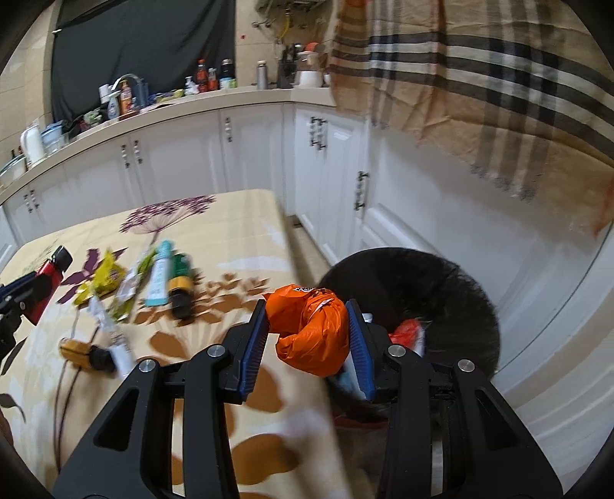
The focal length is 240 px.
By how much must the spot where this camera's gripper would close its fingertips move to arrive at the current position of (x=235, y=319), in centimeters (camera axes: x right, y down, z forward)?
(-6.0, 2.3, 5.3)

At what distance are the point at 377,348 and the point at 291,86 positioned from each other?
1416 mm

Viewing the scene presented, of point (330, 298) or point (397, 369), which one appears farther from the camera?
point (330, 298)

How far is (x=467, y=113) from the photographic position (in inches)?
9.31

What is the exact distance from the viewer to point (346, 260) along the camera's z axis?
1.133ft

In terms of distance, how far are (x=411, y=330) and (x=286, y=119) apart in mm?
1024

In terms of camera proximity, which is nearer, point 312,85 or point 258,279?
point 258,279

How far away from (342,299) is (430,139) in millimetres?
283

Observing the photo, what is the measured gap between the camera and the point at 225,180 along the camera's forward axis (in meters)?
1.070

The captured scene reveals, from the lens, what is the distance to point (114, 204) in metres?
0.870

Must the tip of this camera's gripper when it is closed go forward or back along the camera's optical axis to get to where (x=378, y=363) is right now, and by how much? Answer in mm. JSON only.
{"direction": "back", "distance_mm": 56}

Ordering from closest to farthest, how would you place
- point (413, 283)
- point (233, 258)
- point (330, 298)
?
point (330, 298) < point (233, 258) < point (413, 283)

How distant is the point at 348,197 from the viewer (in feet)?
2.412

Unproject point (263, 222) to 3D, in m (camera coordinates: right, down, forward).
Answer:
(-0.056, -0.031, 0.295)

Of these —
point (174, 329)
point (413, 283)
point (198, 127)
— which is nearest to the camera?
point (174, 329)

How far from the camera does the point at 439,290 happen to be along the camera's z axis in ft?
1.160

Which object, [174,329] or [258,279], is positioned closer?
[174,329]

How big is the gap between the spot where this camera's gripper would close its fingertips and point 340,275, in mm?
214

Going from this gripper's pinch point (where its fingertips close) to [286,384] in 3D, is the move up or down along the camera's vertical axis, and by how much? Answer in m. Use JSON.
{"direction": "down", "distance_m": 0.056}

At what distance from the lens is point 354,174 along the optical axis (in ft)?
2.170

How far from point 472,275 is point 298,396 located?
380 mm

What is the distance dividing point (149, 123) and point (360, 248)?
3.275 ft

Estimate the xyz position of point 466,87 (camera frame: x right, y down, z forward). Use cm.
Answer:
(22.0, -22.3, 21.7)

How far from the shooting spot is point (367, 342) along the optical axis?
3.32 inches

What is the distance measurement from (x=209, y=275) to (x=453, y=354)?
13.72 inches

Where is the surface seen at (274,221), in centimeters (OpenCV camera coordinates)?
(-4.3, -3.3, 29.8)

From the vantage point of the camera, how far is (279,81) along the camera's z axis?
3.897 feet
